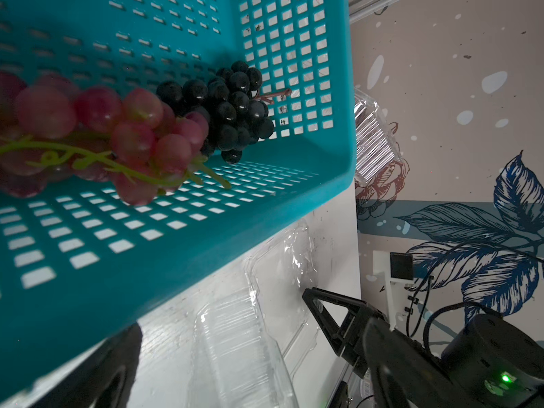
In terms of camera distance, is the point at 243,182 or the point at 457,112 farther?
the point at 457,112

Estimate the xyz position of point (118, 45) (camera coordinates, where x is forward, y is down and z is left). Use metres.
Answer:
(0.142, -0.099, 0.103)

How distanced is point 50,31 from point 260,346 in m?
0.32

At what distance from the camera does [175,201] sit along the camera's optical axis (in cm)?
11.5

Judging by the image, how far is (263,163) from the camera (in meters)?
0.23

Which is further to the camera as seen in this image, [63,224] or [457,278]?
[457,278]

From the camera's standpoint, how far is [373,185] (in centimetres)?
59.1

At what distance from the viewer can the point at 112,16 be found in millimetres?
138

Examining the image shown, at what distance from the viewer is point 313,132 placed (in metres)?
0.22

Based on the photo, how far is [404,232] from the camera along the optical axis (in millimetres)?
566

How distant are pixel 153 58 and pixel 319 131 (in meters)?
0.15

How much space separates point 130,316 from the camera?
59mm

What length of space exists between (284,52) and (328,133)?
0.08 m

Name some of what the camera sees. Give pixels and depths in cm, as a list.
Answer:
- basket [244,225]: 9.6 cm

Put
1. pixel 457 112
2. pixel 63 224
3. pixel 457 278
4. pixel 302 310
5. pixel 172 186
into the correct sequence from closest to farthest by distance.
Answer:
1. pixel 63 224
2. pixel 172 186
3. pixel 302 310
4. pixel 457 112
5. pixel 457 278

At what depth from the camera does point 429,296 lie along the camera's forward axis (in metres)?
0.56

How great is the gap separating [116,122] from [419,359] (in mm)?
141

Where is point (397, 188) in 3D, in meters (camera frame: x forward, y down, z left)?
(0.558, -0.035, -0.287)
